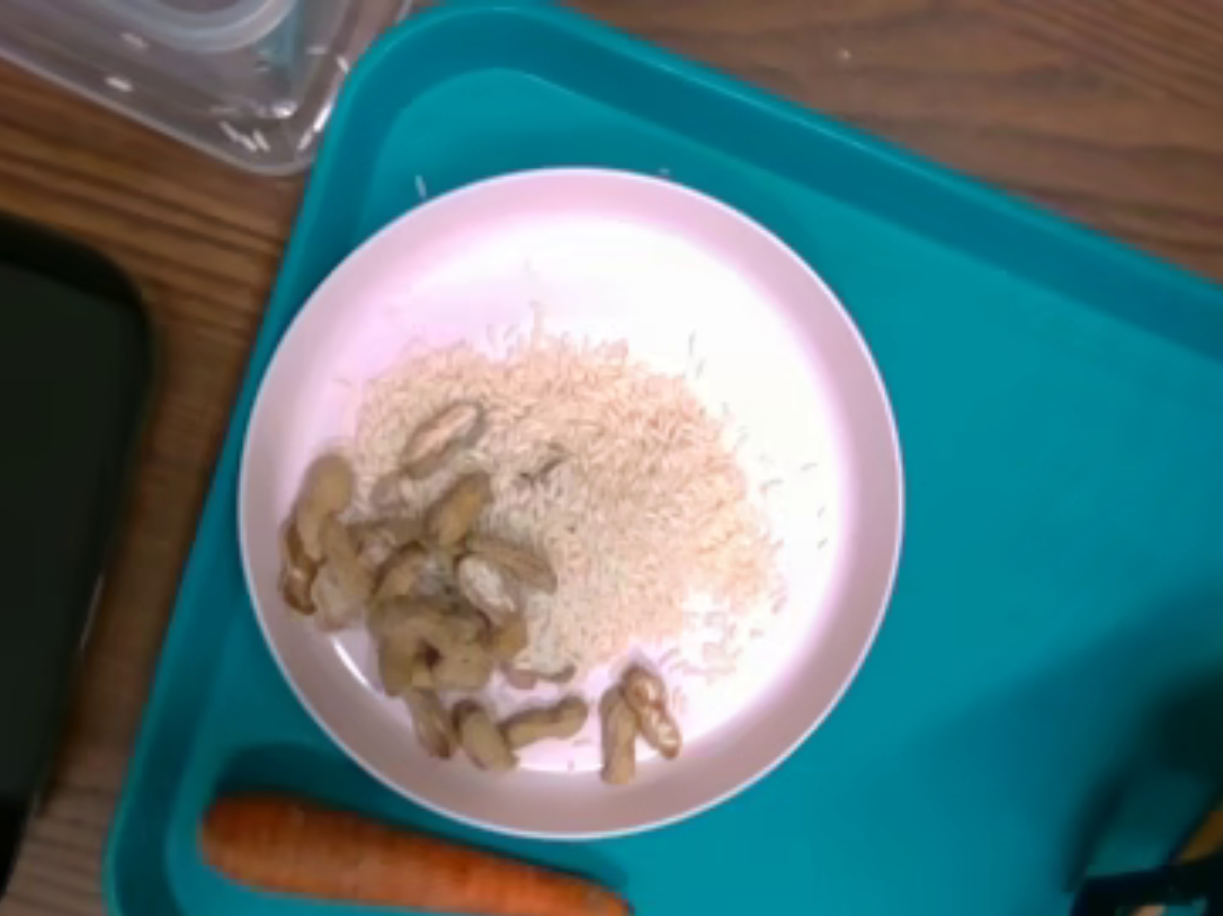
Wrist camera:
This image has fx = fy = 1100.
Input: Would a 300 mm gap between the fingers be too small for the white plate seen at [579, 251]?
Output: No.
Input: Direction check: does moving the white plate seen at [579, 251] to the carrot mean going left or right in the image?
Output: left
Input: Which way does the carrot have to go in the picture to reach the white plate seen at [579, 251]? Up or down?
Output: up
